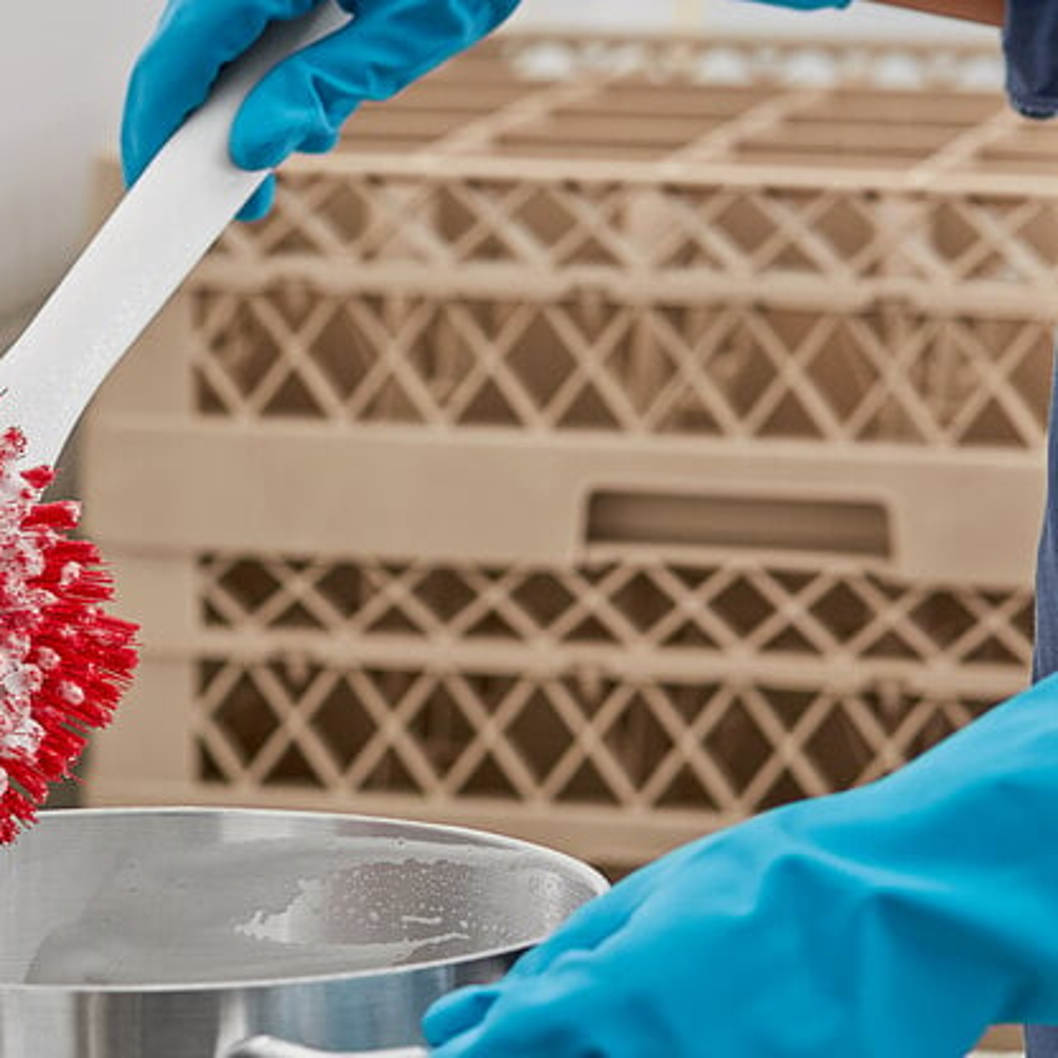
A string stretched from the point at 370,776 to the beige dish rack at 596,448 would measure 0.17 meters.
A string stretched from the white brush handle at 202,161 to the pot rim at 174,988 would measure 0.29 meters.
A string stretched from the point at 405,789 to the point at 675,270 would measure 0.25 meters.
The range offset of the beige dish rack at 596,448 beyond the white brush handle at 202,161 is 0.57 meters.
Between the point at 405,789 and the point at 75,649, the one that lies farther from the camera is the point at 405,789.
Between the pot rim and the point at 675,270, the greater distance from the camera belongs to the point at 675,270.
